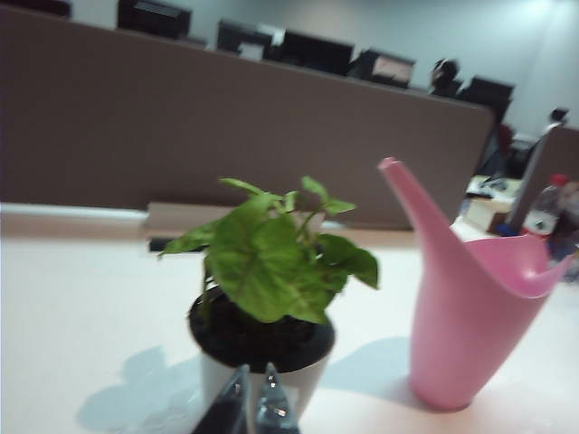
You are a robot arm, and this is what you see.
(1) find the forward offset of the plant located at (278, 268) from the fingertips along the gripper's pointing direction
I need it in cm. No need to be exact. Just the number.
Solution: 14
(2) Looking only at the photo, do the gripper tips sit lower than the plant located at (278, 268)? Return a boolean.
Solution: True
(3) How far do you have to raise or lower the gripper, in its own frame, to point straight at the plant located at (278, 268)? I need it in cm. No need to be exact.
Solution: down by 7
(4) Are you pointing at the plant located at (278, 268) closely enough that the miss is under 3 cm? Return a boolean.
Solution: False
